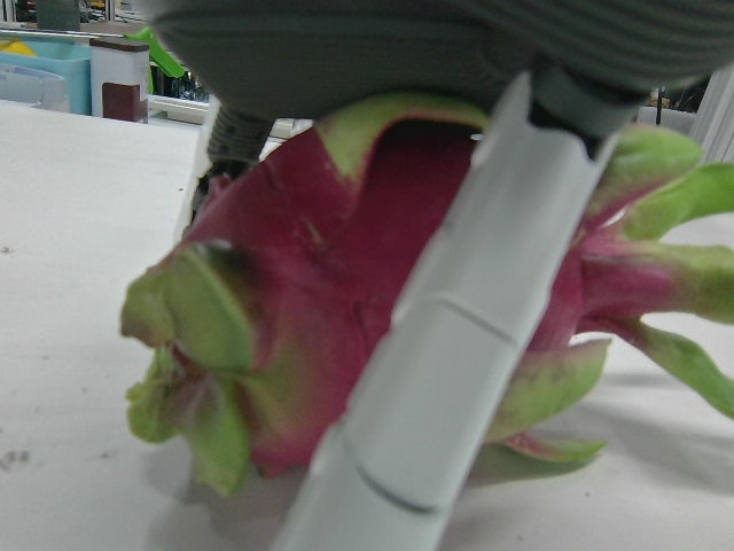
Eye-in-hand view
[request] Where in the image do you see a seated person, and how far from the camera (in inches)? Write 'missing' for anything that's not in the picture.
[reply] missing
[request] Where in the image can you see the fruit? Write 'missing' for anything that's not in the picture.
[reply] (321, 334)
